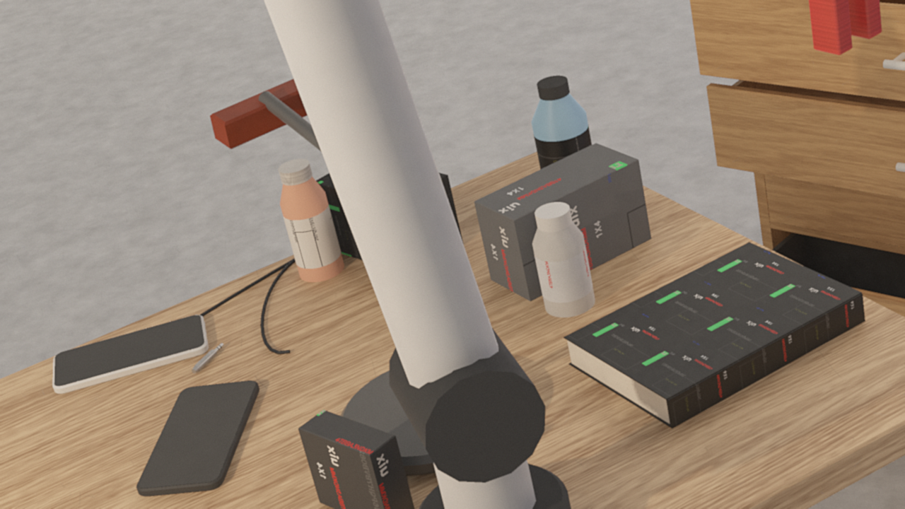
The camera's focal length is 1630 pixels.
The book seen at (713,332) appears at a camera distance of 1.29 m.
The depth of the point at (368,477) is 1.18 m.
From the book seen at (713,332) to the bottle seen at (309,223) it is 0.43 m.
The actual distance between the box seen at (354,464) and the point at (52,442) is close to 0.35 m.
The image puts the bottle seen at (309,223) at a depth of 1.54 m.
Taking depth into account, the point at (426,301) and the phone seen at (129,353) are 0.55 m apart.
